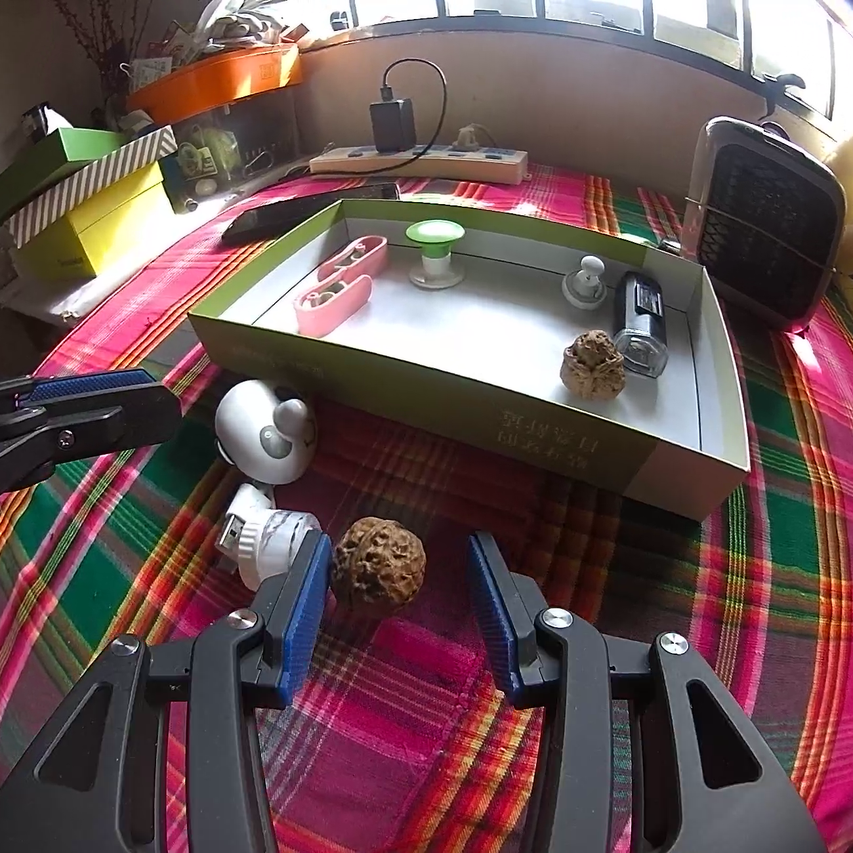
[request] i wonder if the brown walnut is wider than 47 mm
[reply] no
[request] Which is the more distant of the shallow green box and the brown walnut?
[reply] the shallow green box
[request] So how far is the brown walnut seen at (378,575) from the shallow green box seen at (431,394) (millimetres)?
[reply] about 65 mm
